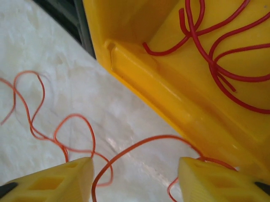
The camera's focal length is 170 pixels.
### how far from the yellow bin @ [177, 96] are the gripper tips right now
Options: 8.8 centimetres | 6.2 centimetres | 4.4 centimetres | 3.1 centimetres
4.4 centimetres

